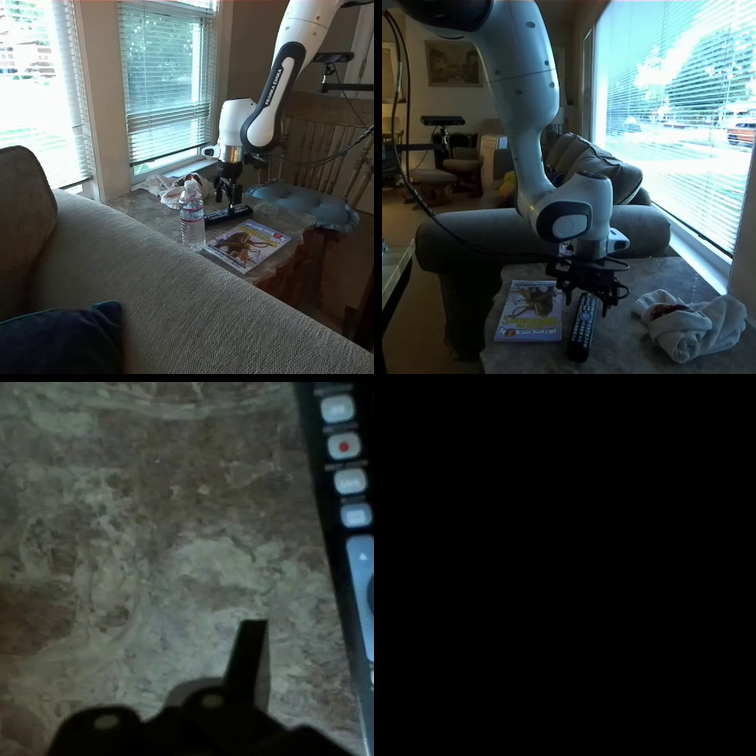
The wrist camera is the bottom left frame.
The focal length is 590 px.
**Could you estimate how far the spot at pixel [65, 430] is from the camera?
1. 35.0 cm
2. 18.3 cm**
2

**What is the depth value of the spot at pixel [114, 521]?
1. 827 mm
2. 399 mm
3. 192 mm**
3

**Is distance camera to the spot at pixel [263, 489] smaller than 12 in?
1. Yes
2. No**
1

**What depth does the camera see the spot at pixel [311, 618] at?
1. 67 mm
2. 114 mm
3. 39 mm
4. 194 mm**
4

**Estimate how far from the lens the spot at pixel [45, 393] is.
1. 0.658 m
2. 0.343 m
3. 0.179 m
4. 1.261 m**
3

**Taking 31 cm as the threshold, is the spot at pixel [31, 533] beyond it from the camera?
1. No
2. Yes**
1

